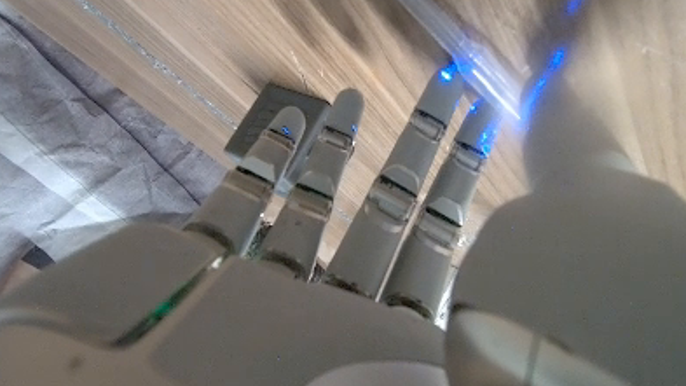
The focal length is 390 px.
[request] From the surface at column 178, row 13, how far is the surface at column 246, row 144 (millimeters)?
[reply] 88 mm
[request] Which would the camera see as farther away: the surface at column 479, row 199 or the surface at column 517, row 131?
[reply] the surface at column 479, row 199
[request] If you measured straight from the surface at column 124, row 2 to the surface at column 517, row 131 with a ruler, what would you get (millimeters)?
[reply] 285 mm
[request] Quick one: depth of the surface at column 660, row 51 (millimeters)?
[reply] 103 mm
